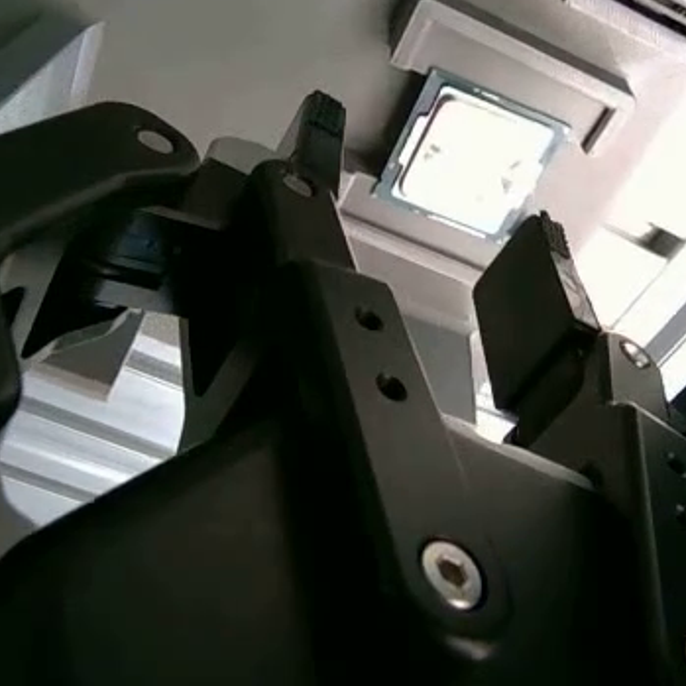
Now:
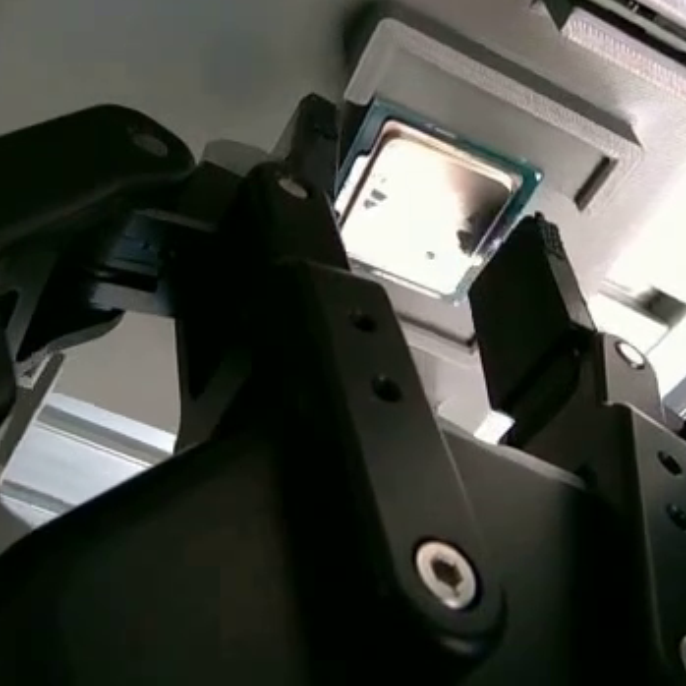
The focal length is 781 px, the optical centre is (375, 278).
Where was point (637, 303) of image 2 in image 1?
[640, 241]
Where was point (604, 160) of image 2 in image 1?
[605, 109]
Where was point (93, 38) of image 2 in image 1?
[183, 24]
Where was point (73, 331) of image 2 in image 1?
on the gripper
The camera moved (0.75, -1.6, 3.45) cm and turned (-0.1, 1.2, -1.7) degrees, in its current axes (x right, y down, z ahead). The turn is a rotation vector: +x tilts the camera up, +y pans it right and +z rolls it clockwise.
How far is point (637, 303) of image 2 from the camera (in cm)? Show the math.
Match in image 1: (640, 241)
Lens distortion: small
Corrected for the turn = (640, 241) rotated by (0.1, -1.2, 1.7) degrees = (623, 247)
Disparity in y = 247 - 303 = -56 px
Pixels from centre = 247 - 278 = -31 px
Depth = (focal length * move down - pixels from centre * move ahead) / disparity = (781 * (-1.6) - (-31) * 3.45) / (-56) = (-1249.6 - (-106.95)) / (-56) = -1142.65 / (-56) = 20.4 cm
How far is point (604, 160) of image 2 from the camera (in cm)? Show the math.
Match in image 1: (605, 109)
Lens distortion: small
Corrected for the turn = (605, 109) rotated by (0.1, -1.2, 1.7) degrees = (592, 115)
Disparity in y = 115 - 160 = -45 px
Pixels from centre = 115 - 278 = -163 px
Depth = (focal length * move down - pixels from centre * move ahead) / disparity = (781 * (-1.6) - (-163) * 3.45) / (-45) = (-1249.6 - (-562.35)) / (-45) = -687.25 / (-45) = 15.3 cm
